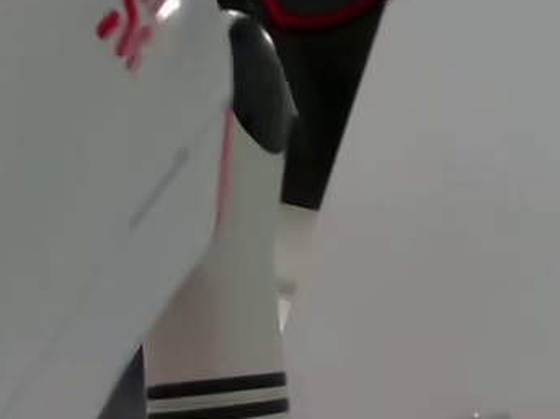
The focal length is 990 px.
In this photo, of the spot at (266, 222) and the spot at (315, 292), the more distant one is the spot at (315, 292).
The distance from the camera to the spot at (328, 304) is 864 millimeters.
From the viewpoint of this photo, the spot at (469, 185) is 867 millimeters away.
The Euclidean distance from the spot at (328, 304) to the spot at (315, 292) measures 16 millimeters.
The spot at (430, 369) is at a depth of 825 millimeters.
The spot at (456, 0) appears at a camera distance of 924 millimeters.
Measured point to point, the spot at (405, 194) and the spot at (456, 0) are 191 millimeters apart.
